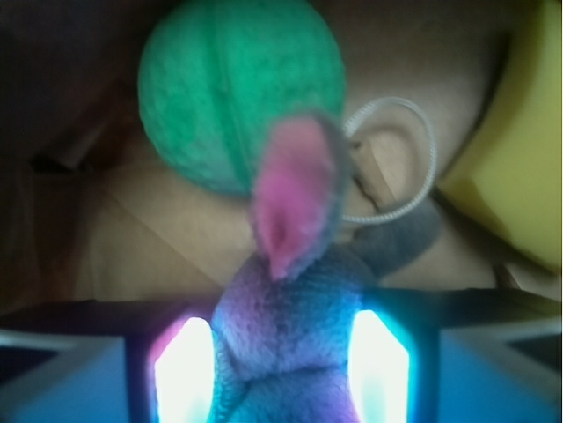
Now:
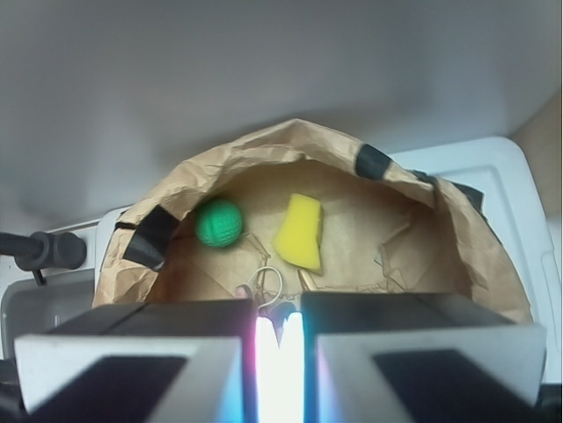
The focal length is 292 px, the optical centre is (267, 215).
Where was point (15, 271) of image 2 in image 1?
out of view
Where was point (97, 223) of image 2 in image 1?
out of view
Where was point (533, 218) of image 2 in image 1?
out of view
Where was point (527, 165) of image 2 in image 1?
out of view
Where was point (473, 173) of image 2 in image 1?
out of view
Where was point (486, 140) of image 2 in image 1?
out of view
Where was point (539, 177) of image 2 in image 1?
out of view
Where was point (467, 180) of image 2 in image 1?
out of view
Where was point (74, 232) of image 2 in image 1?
out of view
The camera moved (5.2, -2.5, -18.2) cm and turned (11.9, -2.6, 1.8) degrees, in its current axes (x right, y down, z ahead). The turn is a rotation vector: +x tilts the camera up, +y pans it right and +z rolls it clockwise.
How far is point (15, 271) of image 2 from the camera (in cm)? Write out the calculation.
Match in image 1: out of view, so can't triangulate
Depth ≈ 32.5 cm
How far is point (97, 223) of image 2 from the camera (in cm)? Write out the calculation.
Match in image 1: out of view, so can't triangulate
Depth ≈ 31.2 cm
